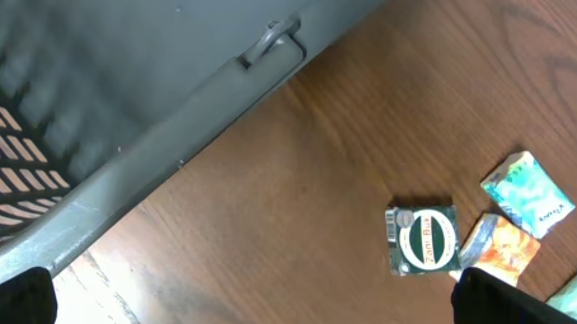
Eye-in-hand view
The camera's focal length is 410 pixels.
How far away from the viewer does point (x=378, y=235) sit? No need to be exact. Reply in plain English.
=> It's about 422 mm away.
From the camera's point of view, is point (x=521, y=120) more than 600 mm away?
=> No.
Roughly how far is point (x=521, y=120) from point (x=517, y=14) in the actual scene? No need to be exact. Reply in plain English.
=> Looks like 123 mm.
From where this photo was taken, how far away is point (x=430, y=162)? No need to be exact. Reply in plain English.
=> Estimated at 442 mm.
